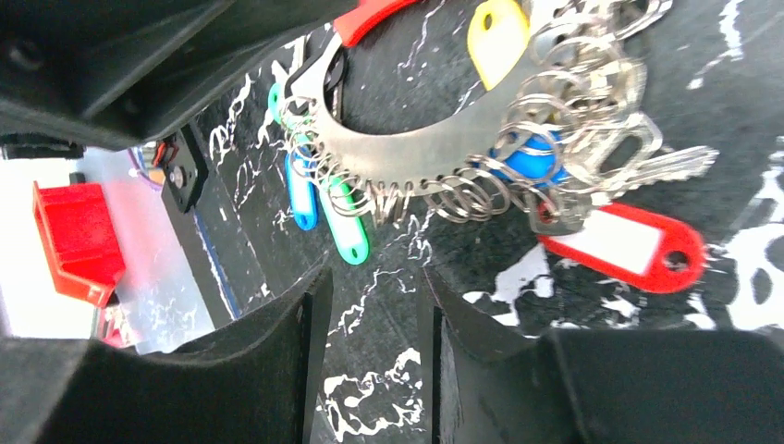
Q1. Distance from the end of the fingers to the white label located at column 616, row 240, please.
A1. The gap from the gripper tips to the white label located at column 616, row 240 is around 8.2 centimetres.

